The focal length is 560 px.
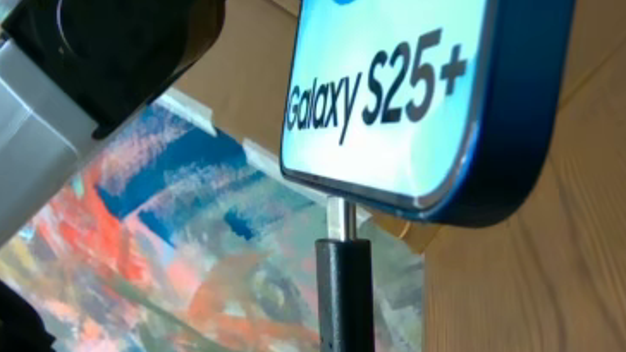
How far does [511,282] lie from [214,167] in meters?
0.510

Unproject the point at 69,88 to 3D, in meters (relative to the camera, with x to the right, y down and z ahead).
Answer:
(-0.102, -0.037, 0.240)

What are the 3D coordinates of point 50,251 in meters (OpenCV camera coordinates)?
(-0.499, 0.145, 1.072)

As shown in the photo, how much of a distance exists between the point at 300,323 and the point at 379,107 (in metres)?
1.023

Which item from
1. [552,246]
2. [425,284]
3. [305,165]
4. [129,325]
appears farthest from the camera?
[129,325]

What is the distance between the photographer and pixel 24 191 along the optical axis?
267 millimetres

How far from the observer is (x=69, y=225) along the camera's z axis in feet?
3.380

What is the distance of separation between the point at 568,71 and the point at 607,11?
0.083m

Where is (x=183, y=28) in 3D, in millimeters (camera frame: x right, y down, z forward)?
(-51, -59, 228)

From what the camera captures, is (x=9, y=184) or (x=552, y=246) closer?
(x=9, y=184)

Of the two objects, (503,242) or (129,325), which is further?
(129,325)

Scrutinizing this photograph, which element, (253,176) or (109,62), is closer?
(109,62)

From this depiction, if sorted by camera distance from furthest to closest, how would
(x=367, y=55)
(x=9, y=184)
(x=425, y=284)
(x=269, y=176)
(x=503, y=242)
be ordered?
1. (x=269, y=176)
2. (x=425, y=284)
3. (x=503, y=242)
4. (x=9, y=184)
5. (x=367, y=55)

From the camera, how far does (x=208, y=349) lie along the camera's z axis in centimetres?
112.5

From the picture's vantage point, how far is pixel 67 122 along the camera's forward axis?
0.810 feet

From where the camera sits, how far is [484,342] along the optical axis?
22.89 inches

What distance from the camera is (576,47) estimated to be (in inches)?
27.51

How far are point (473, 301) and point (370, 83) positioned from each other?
0.633 m

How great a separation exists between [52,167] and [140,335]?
38.16 inches

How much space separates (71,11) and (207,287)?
87.0 centimetres

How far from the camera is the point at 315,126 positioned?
8.8 centimetres

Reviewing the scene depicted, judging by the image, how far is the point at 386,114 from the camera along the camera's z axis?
0.202 ft

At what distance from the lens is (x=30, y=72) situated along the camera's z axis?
0.782ft
